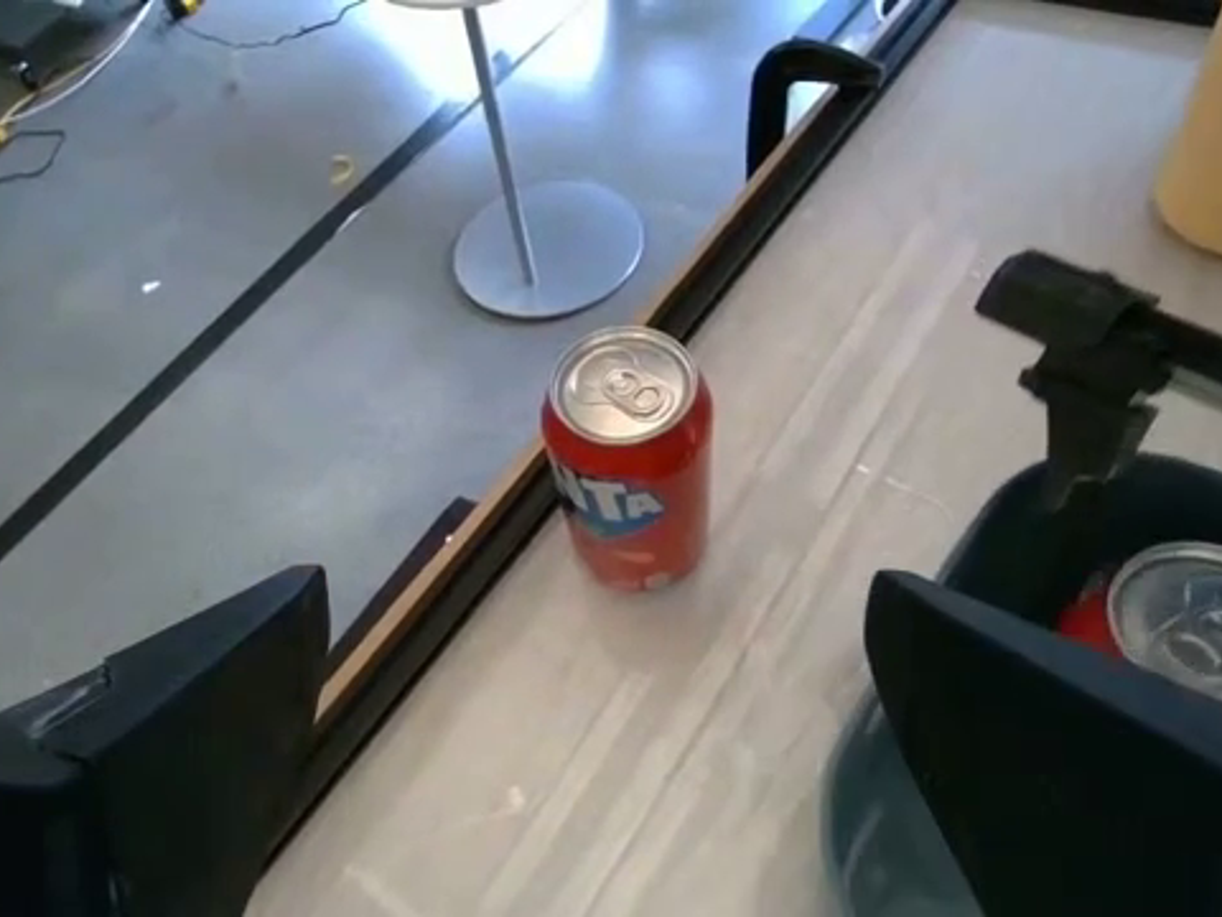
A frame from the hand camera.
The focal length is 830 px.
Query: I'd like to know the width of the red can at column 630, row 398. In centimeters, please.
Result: 6.0 cm
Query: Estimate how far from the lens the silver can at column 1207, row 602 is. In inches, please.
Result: 9.0 in
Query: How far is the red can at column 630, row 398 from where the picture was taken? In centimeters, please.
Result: 30.6 cm
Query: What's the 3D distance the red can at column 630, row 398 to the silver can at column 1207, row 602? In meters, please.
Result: 0.181 m
